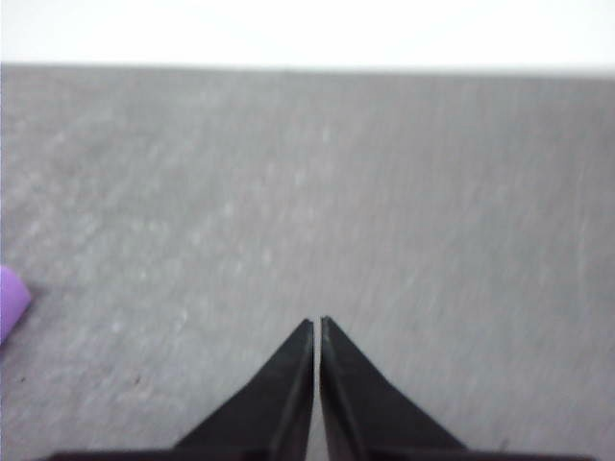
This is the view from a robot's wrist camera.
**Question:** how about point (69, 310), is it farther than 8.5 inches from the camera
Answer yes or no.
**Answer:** Yes.

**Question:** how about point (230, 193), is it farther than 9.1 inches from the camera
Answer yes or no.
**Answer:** Yes.

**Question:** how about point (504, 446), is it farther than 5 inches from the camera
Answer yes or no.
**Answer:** Yes.

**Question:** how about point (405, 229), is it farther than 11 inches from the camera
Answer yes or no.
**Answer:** Yes.

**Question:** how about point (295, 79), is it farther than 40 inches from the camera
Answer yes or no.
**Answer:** No.

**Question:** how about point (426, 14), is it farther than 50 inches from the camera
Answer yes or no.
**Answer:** No.

